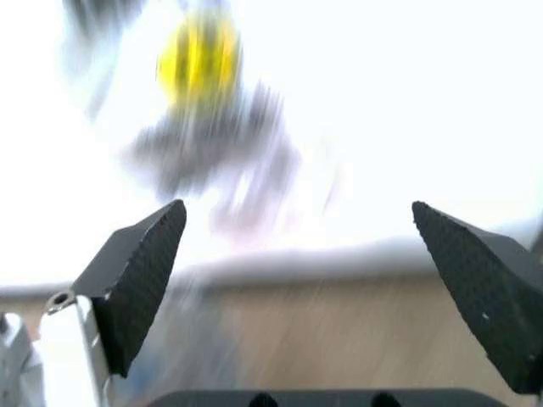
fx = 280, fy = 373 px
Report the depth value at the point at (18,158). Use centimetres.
Its depth is about 48 cm.

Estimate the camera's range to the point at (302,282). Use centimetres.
Close to 57 cm.

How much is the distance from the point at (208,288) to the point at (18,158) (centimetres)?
approx 39 cm

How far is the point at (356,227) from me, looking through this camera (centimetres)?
That's 48 cm.

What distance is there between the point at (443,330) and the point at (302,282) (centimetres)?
Best guess: 25 cm.

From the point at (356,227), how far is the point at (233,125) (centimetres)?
Close to 25 cm.

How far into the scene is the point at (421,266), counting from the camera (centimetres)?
Somewhere near 51 cm.

